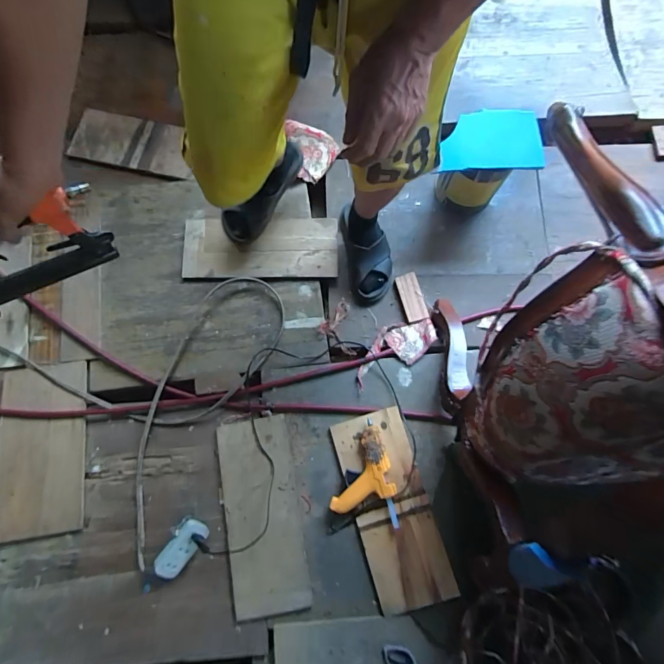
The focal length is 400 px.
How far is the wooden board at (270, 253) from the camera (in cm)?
104.6
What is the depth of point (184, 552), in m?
0.84
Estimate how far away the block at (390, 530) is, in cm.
88.1
